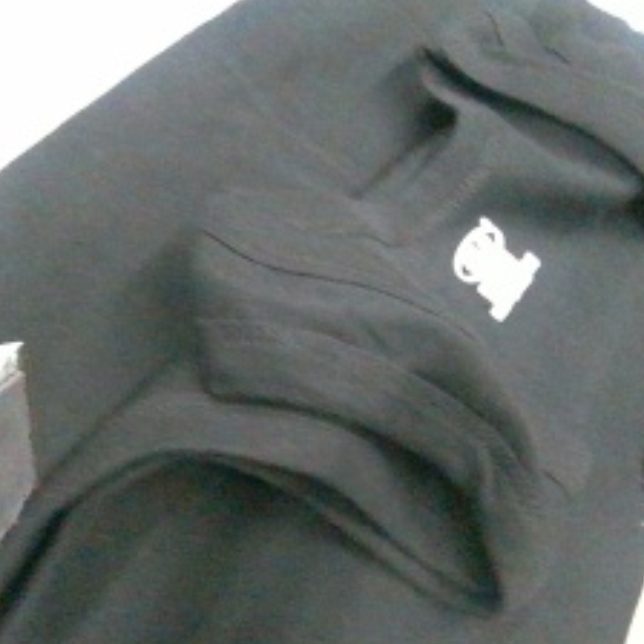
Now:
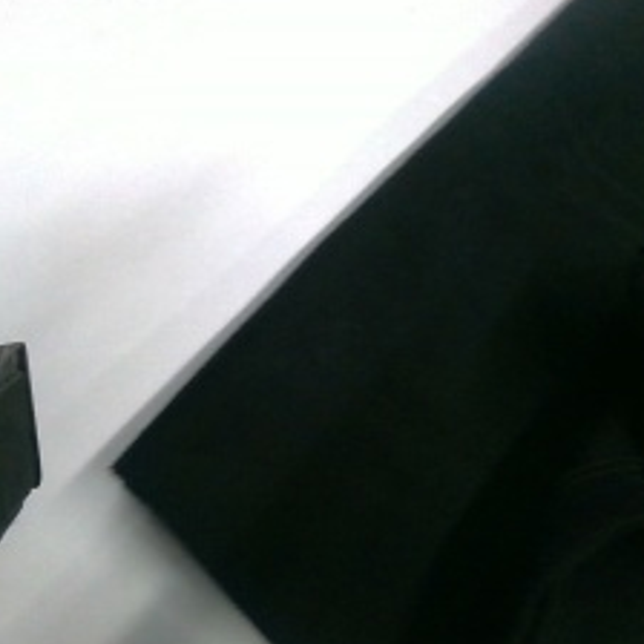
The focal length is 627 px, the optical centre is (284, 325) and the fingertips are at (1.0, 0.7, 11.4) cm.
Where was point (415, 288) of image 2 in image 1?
[34, 249]
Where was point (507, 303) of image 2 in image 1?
[142, 257]
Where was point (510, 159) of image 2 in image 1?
[177, 120]
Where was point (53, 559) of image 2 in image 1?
out of view
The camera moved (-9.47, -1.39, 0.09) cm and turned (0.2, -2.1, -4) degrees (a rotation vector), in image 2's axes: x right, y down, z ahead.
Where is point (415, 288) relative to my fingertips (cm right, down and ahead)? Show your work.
Match in image 1: (34, 249)
Lens distortion: small
Without the rotation = (34, 249) rotated by (-0.2, 2.1, 4) degrees = (66, 236)
Parallax in x = 66 − 415 = -349 px
Pixels from centre = 66 − 284 = -218 px
Depth = (focal length × move right − pixels from centre × move ahead) ÷ parallax = (627 × (-9.47) − (-218) × 0.09) ÷ (-349) = (-5937.69 − (-19.62)) ÷ (-349) = -5918.07 ÷ (-349) = 17.0 cm
Right of the camera = (x − centre x) × depth ÷ focal length = (415 − 284) × 17.0 ÷ 627 = 3.6 cm
Down from the camera = (y − centre y) × depth ÷ focal length = (288 − 325) × 17.0 ÷ 627 = -1.0 cm
From the fingertips = (right, down, depth) − fingertips = (3.6, -1.0, 17.0) − (1.0, 0.7, 11.4) = (2.6, -1.7, 5.6) cm
Between the fingers? no
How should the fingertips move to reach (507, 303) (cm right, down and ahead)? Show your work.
Match in image 1: (142, 257)
Lens distortion: small
Without the rotation = (142, 257) rotated by (-0.2, 2.1, 4) degrees = (171, 251)
Parallax in x = 171 − 507 = -336 px
Pixels from centre = 171 − 284 = -113 px
Depth = (focal length × move right − pixels from centre × move ahead) ÷ parallax = (627 × (-9.47) − (-113) × 0.09) ÷ (-336) = (-5937.69 − (-10.17)) ÷ (-336) = -5927.52 ÷ (-336) = 17.6 cm
Right of the camera = (x − centre x) × depth ÷ focal length = (507 − 284) × 17.6 ÷ 627 = 6.3 cm
Down from the camera = (y − centre y) × depth ÷ focal length = (303 − 325) × 17.6 ÷ 627 = -0.6 cm
From the fingertips = (right, down, depth) − fingertips = (6.3, -0.6, 17.6) − (1.0, 0.7, 11.4) = (5.3, -1.3, 6.2) cm
Between the fingers? no
